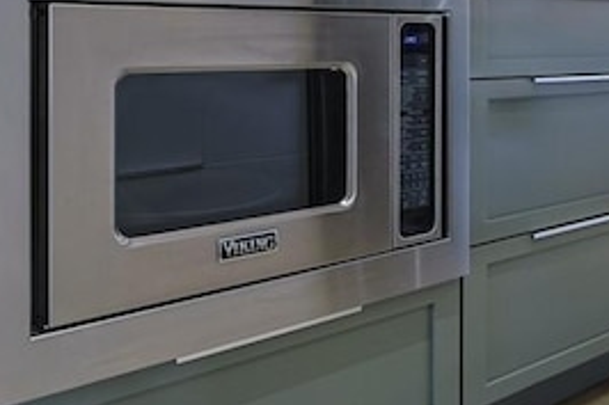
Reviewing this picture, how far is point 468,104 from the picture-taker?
1.55 metres

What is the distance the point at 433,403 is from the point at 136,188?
2.23 ft

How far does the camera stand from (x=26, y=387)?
1.03 meters

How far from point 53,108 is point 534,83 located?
3.19 feet

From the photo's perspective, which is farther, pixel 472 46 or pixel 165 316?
pixel 472 46

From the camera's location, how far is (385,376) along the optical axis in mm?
1454

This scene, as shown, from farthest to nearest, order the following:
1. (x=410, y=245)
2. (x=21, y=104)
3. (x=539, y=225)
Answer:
(x=539, y=225) > (x=410, y=245) > (x=21, y=104)

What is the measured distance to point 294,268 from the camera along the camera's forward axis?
128 cm

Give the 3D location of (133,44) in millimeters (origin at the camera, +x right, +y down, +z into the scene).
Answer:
(-189, -177, 1090)

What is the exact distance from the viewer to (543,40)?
1731 millimetres

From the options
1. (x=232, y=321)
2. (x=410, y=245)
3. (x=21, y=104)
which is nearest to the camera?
(x=21, y=104)

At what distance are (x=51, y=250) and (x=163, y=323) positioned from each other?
0.54 feet

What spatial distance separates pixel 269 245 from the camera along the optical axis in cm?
125

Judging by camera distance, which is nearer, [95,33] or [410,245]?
[95,33]

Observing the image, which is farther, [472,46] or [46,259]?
[472,46]

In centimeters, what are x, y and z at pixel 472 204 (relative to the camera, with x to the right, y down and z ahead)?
(30, 0, 159)

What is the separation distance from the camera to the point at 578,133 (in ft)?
6.01

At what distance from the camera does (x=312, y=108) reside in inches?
51.8

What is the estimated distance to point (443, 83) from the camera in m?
1.49

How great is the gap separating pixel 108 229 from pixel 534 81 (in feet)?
3.07

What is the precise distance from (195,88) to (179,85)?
2 centimetres

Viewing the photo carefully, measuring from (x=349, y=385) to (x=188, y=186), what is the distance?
422 mm

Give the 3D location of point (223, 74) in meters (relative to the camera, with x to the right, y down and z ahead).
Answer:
(-0.10, -0.16, 1.21)
